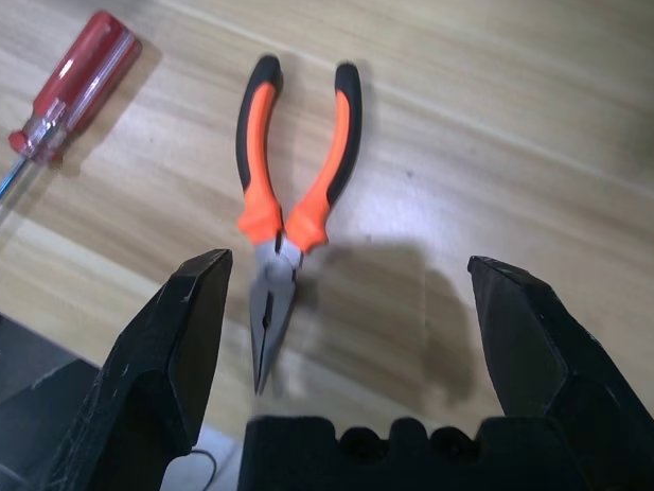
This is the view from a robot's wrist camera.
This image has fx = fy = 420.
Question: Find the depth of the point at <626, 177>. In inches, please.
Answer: 7.9 in

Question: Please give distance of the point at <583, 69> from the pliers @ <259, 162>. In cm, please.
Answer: 16.3 cm

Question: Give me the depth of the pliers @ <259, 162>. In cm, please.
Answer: 20.6 cm

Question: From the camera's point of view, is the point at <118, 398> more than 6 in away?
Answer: no

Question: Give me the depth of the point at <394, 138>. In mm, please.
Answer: 211 mm

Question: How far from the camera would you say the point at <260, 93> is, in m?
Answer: 0.205 m

